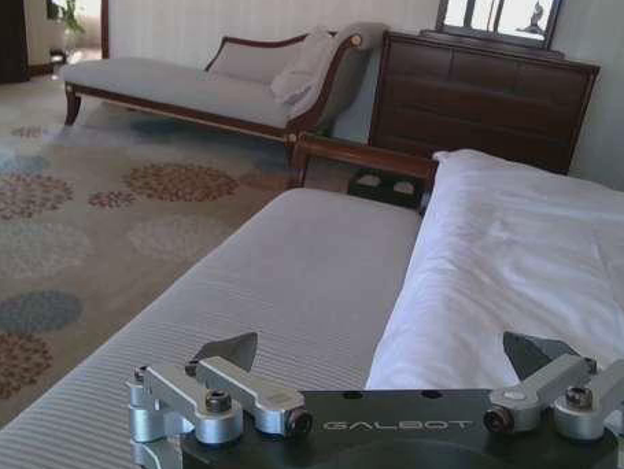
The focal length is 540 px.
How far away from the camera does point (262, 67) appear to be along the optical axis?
3.582 meters

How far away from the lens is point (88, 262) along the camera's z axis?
201.8cm

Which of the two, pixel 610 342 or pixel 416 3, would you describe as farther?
pixel 416 3

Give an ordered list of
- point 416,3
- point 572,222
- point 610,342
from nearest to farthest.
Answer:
point 610,342 → point 572,222 → point 416,3

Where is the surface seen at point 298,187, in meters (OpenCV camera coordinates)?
(-0.041, -0.152, 1.744)

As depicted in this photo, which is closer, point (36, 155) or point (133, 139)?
point (36, 155)

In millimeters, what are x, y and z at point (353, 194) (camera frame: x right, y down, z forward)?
(233, -225, 2996)

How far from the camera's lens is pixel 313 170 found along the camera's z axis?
3.305 metres

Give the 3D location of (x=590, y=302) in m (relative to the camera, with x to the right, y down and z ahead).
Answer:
(0.450, 0.110, 0.843)

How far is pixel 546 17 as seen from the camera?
305.8cm

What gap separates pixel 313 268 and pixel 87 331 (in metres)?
0.821

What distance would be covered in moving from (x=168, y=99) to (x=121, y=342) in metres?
2.586

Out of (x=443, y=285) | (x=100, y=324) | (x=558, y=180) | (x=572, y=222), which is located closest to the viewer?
(x=443, y=285)

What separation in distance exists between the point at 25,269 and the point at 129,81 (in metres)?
1.751

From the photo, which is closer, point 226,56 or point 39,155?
point 39,155

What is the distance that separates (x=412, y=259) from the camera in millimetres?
1216

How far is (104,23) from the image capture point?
400.6 cm

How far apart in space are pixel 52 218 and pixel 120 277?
56.8 centimetres

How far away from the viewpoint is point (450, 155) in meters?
1.654

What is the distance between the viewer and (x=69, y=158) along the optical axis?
2.979 m

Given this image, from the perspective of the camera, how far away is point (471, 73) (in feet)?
9.485

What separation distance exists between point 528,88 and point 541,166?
0.442 m

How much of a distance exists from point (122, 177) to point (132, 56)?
1631 mm
